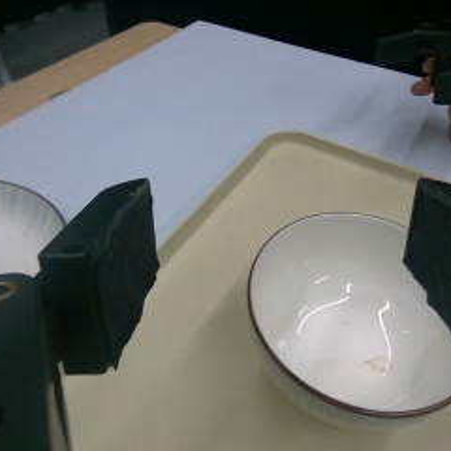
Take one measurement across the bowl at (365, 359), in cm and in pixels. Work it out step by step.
Physical span ≈ 11.3 cm
Edge pixels: (297, 223), (397, 423)
Span in the image = √((397 − 297)² + (423 − 223)²) = 224 px
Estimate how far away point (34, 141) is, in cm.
38.3
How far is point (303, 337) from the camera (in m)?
0.243
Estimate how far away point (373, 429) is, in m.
0.172
